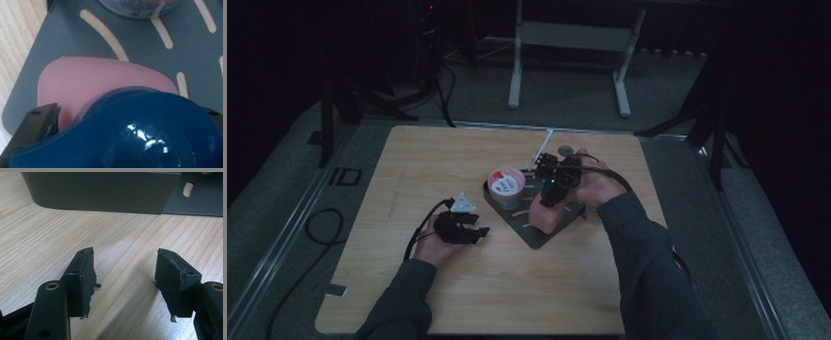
**Is the distance from the camera to the spot at pixel (x=162, y=38) smaller than the distance from the camera to the spot at pixel (x=152, y=112)?**
No

**I need to know: is the dark grey slotted tray @ (x=213, y=46) nearer the camera than the spot at pixel (x=164, y=146) is?**
No

**Give an estimate of the distance between the spot at pixel (x=162, y=38) and the dark grey slotted tray @ (x=213, y=46). Report lengths in inches.**
It's about 1.8 in.

**Let me know the depth of the spot at pixel (x=10, y=111). Report lengths in inches.**
Looks like 9.1 in.

**In the actual world, the spot at pixel (x=152, y=112) is how far from the spot at pixel (x=87, y=18)? Report lengths in inches.**
About 7.1 in apart.

**Which lies at the greater depth: the spot at pixel (x=112, y=143) or the spot at pixel (x=87, y=18)?**
It would be the spot at pixel (x=87, y=18).

